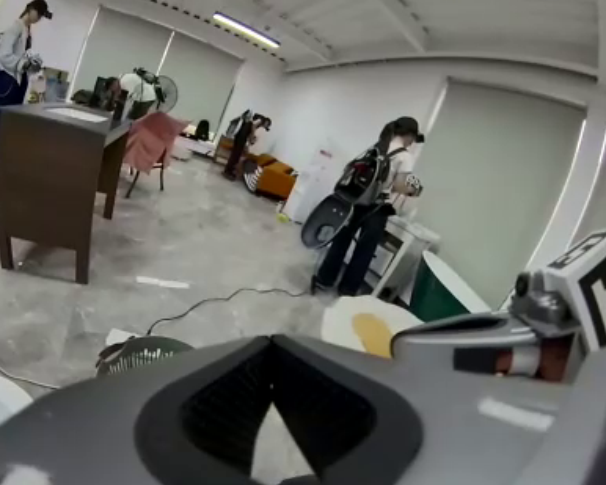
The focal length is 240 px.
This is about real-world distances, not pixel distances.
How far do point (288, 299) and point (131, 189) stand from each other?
65.36 inches

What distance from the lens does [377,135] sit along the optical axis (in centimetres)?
289.7

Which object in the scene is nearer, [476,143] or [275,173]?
[476,143]

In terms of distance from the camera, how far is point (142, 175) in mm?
2341

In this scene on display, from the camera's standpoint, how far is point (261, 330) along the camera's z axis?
1.250 m

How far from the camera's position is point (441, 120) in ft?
7.541

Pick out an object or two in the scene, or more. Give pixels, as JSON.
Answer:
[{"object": "basket", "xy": [143, 357]}]

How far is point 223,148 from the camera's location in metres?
4.799

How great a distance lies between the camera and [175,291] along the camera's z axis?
1.163 metres

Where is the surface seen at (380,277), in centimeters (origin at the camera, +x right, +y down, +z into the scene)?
(68.9, 30.7, 209.0)

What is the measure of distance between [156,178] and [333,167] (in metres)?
2.394

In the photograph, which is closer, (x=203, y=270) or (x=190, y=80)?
(x=203, y=270)

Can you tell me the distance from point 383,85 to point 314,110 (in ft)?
4.637

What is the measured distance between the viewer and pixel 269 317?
1371 mm

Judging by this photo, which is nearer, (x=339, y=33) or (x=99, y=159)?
(x=99, y=159)

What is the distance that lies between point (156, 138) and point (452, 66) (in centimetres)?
322.3

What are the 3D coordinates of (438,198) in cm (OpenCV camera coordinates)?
(142.4, -43.5, 233.4)

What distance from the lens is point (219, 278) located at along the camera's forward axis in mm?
1464
